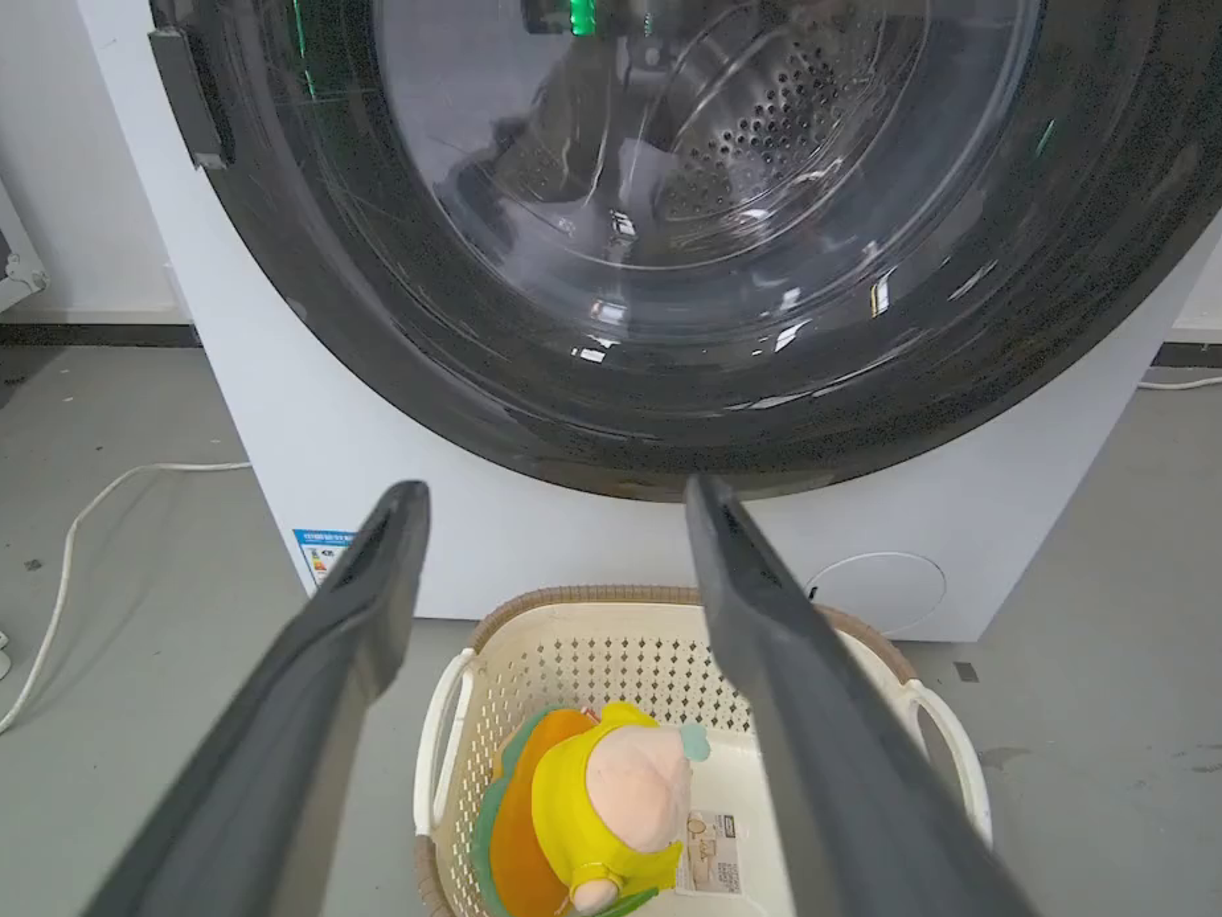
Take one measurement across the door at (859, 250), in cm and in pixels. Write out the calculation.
True span ≈ 46.8 cm
Opposite edges: (250, 250), (1188, 250)
Apparent span = 1188 - 250 = 938 px
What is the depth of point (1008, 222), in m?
0.31
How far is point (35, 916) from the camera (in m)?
0.45
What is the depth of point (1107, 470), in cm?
76.5
